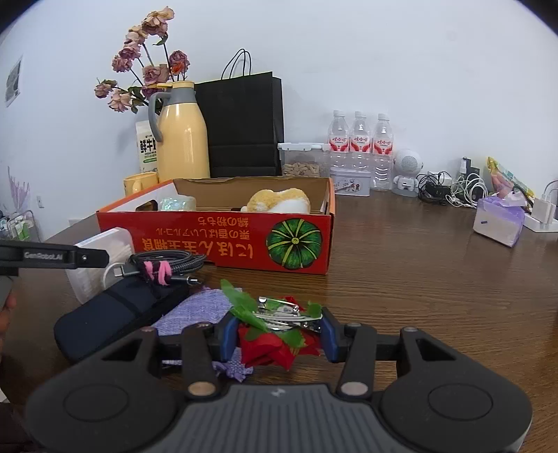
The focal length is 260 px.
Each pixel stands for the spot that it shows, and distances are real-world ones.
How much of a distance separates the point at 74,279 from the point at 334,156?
2.168 feet

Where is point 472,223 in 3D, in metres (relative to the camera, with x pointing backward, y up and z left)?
(-0.462, 0.064, -0.431)

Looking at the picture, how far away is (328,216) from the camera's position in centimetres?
25.5

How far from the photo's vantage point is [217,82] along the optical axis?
606mm

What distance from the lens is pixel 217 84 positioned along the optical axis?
0.61 m

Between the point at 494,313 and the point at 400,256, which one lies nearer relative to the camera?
the point at 494,313

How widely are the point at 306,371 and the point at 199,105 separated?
0.74m

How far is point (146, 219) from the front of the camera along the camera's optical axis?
291 mm

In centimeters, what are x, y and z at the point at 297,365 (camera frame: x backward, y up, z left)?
(-17.7, -8.3, -1.3)

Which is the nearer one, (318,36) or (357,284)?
(357,284)

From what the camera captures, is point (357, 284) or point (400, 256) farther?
point (400, 256)

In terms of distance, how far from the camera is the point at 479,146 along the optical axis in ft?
1.92

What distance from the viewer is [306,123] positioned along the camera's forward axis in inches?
27.61

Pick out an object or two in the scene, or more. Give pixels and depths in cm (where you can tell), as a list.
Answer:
- braided cable [167,265]
- dark pouch [112,314]: 17.8 cm
- metal nail clipper [289,314]: 13.1 cm
- purple cloth [206,307]: 20.4 cm
- red cardboard box [216,240]: 29.0 cm

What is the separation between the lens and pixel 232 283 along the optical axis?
277mm

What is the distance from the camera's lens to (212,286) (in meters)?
0.27

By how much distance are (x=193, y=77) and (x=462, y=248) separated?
0.90 meters

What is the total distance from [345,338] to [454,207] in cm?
66.4
